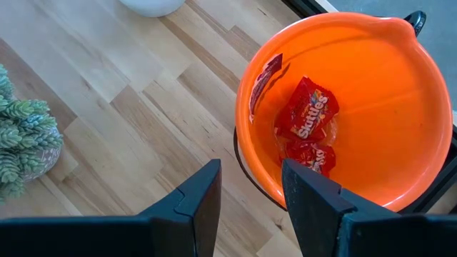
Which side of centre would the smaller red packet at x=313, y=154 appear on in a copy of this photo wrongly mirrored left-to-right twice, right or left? right
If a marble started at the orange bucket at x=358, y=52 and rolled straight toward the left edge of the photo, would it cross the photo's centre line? yes
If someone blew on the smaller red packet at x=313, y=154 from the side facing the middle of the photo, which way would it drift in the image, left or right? right
